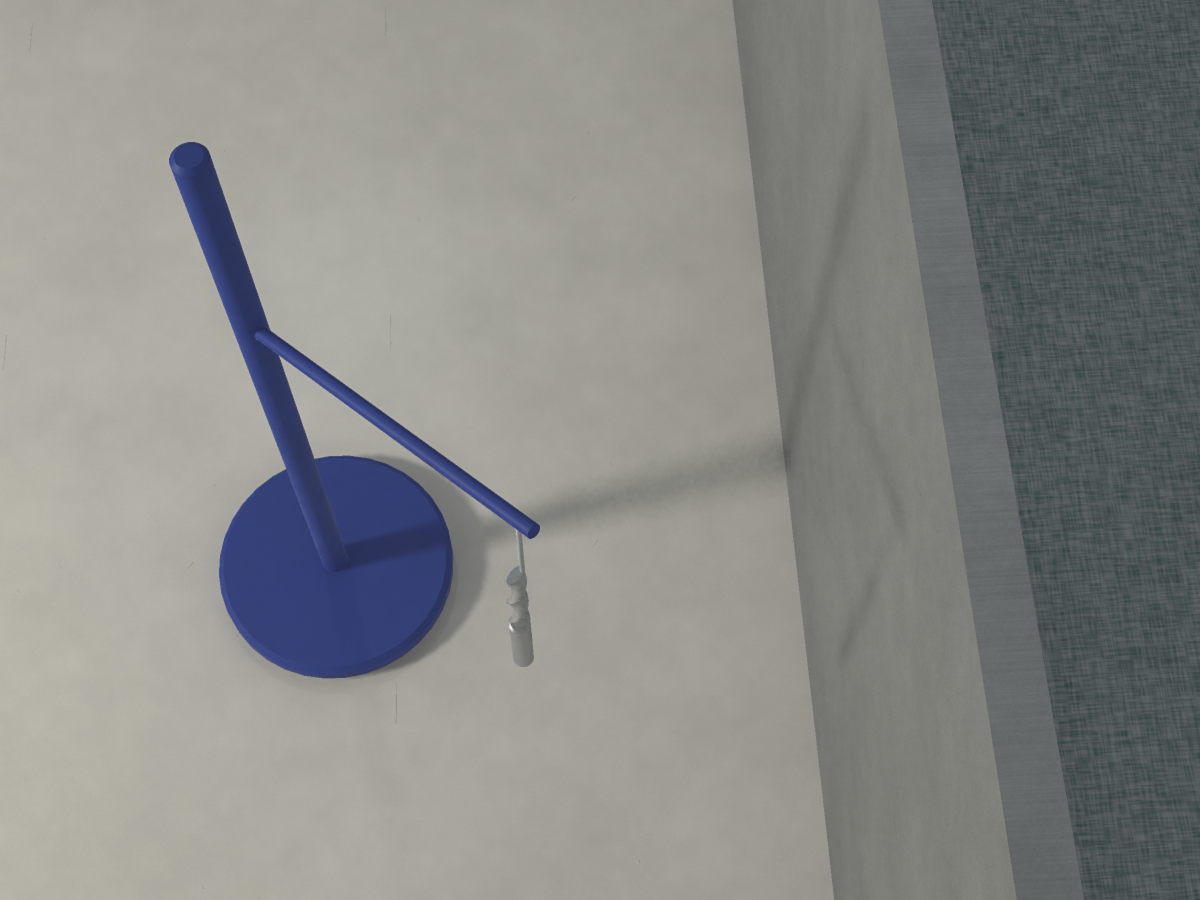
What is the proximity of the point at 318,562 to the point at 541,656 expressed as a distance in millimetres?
129

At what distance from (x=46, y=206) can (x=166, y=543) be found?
232 millimetres

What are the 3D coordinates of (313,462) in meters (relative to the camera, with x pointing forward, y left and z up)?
(0.837, 0.134, -0.006)

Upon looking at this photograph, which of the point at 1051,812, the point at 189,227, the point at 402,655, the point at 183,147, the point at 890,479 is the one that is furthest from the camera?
the point at 189,227

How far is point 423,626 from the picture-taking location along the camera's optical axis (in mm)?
944

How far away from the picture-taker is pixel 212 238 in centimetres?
64.2

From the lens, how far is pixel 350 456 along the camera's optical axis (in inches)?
38.78

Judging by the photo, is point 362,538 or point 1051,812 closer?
point 1051,812

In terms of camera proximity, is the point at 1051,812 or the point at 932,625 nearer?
the point at 1051,812

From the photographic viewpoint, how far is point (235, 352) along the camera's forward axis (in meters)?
1.024

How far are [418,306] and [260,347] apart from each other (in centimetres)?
32.1

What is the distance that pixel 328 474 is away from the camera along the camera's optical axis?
3.209 ft

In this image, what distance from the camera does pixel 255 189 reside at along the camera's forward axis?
106.9 centimetres

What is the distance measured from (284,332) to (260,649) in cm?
19.4

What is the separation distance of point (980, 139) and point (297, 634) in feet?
3.837

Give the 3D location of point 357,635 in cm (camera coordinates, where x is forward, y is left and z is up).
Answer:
(94.1, 12.7, -9.7)

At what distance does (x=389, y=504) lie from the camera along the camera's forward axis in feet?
3.186

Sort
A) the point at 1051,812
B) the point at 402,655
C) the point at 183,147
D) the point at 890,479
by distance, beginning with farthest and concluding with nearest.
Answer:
the point at 402,655, the point at 890,479, the point at 183,147, the point at 1051,812

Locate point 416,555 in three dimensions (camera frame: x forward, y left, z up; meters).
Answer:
(0.959, 0.098, -0.056)

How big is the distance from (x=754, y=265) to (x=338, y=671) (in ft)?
1.109

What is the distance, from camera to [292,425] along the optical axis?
2.594 feet

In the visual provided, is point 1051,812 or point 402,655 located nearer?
point 1051,812

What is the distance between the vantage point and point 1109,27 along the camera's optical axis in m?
1.939
